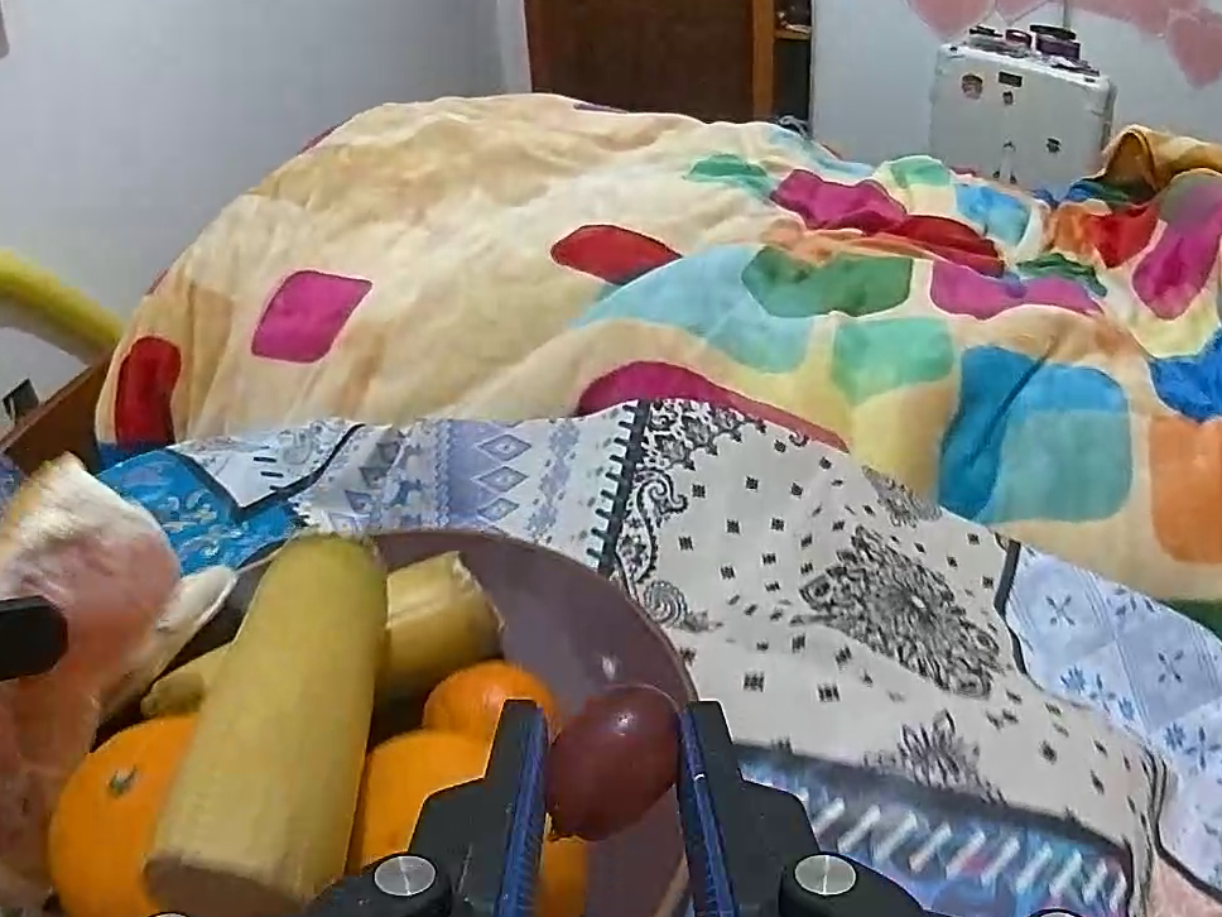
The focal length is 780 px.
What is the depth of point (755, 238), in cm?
62.8
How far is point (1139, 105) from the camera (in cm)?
128.5
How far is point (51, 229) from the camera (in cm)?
105.1
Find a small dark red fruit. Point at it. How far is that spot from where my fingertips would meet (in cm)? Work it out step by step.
Where the fingertips would meet: at (608, 755), depth ≈ 12.9 cm
Small dark red fruit: at (614, 758), depth ≈ 11.4 cm
Ahead = object depth - fingertip depth = 11.4 - 12.9 = -1.5 cm
Right of the fingertips ≈ 0.1 cm
Down from the fingertips ≈ -0.4 cm
Distance = √(ahead² + right² + down²) = √((-1.5)² + 0.1² + (-0.4)²) = 1.6 cm
